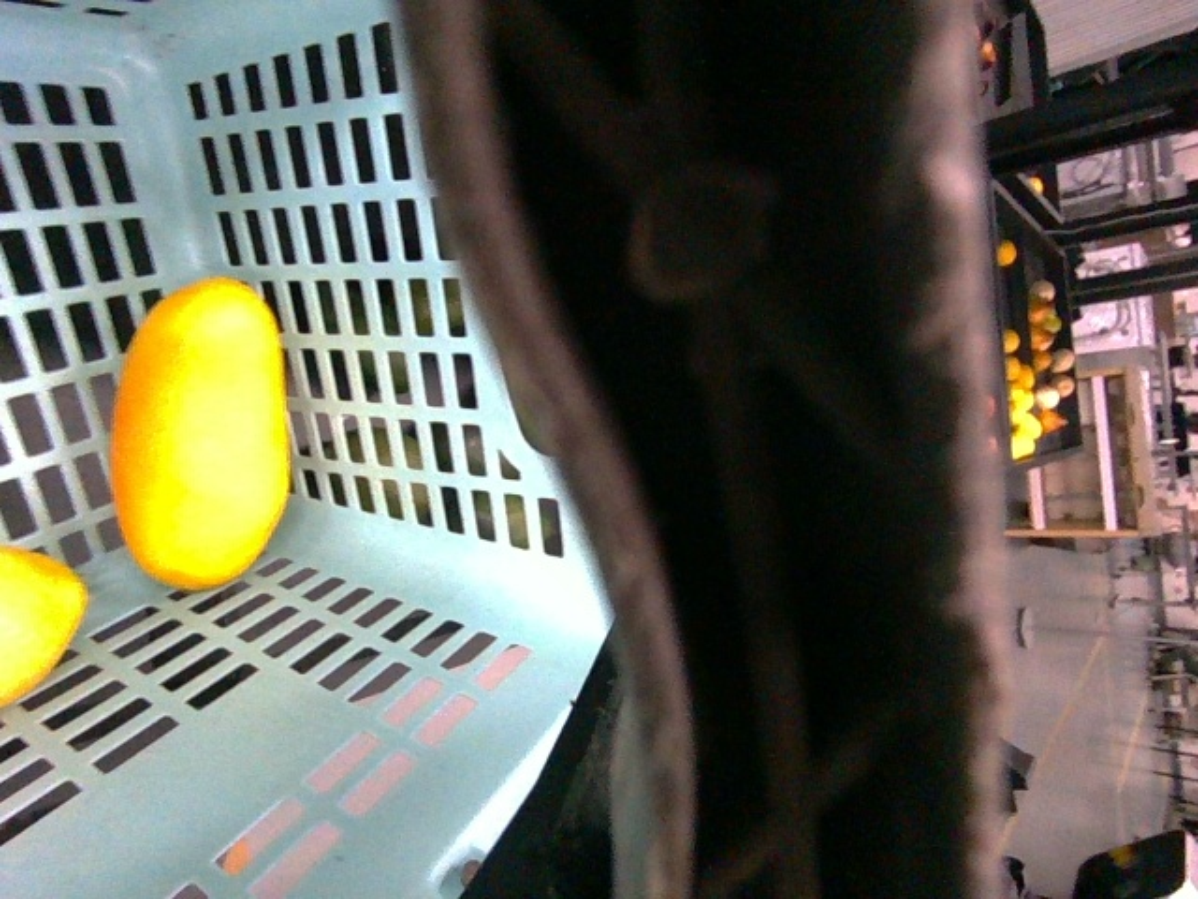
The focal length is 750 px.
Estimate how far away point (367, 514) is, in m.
0.324
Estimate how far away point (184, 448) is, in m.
0.267
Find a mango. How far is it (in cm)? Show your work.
Location: (199, 433)
Edge pixels: (190, 285), (208, 587)
Size in pixels = √((208 − 190)² + (587 − 285)²) = 303 px
True size ≈ 11.6 cm
Distance from the camera = focal length × true size / size in pixels = 750 × 11.6 / 303 = 28.7 cm
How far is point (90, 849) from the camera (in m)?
0.211
